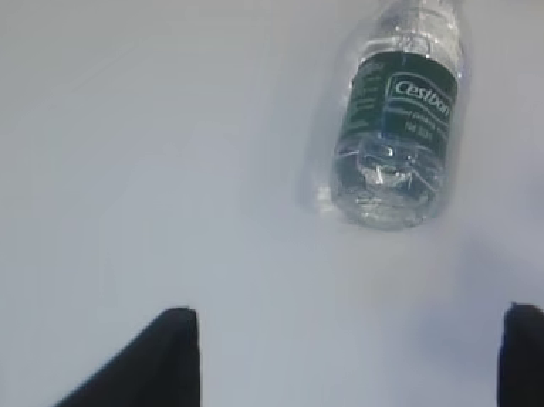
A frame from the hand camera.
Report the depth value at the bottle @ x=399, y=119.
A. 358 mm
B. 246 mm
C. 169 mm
A.

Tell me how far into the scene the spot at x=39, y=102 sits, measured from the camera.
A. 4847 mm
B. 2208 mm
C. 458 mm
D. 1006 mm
C.

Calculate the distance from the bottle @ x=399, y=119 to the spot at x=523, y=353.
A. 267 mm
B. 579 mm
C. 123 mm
A.

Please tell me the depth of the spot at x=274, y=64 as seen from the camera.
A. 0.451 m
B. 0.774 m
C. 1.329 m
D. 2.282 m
A.

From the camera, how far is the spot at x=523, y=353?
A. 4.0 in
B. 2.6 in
A.

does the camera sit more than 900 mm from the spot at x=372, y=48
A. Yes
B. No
B.

